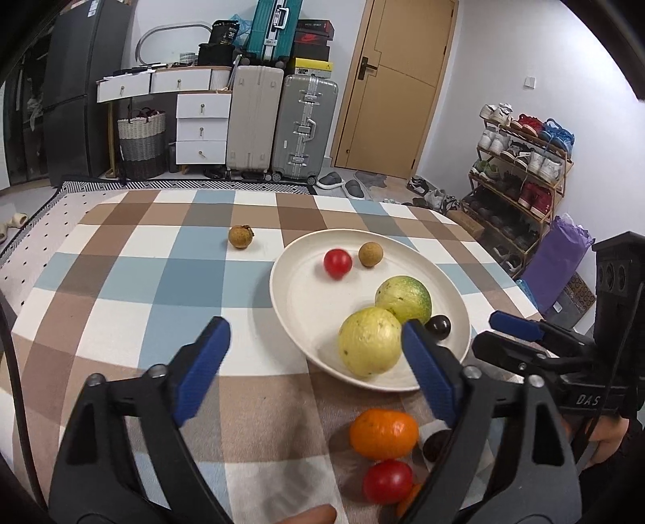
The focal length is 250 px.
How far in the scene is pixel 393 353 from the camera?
14.9cm

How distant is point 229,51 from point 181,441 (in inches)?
67.84

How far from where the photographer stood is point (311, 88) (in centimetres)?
125.3

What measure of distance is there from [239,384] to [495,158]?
191.3cm

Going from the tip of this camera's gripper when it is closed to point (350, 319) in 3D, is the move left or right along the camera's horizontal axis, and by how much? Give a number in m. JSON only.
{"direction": "right", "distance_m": 0.024}

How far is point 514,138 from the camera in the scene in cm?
107.7

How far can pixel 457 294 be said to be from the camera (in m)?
0.234

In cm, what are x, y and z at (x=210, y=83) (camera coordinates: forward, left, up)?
(112.5, 62.3, 100.6)

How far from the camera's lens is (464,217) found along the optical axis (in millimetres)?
1403

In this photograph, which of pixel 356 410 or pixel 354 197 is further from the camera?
pixel 354 197

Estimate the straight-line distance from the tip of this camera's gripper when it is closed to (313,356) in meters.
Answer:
0.039

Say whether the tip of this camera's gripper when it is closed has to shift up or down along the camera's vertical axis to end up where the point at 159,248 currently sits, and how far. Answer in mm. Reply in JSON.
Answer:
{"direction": "up", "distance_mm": 39}

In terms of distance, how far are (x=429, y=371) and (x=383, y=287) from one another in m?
0.129

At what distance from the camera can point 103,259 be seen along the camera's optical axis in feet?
0.665

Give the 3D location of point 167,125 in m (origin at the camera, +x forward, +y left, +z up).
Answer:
(1.327, 1.018, 0.874)

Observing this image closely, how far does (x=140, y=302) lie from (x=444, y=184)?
233.8 centimetres

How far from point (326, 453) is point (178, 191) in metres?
0.399

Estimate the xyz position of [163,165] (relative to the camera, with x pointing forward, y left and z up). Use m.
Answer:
(1.400, 1.044, 0.596)

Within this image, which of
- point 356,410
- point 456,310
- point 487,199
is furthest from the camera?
point 487,199

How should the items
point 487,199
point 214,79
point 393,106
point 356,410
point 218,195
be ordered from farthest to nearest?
1. point 393,106
2. point 487,199
3. point 214,79
4. point 218,195
5. point 356,410

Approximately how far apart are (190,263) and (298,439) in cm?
19.5

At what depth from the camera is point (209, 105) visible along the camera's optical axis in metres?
1.197

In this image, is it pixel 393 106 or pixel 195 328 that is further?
pixel 393 106

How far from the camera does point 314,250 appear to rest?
0.882 ft

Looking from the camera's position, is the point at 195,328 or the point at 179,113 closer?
the point at 195,328

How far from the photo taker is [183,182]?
137.1 centimetres

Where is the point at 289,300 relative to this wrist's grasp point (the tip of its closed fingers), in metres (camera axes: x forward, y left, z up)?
(0.086, 0.023, -0.007)
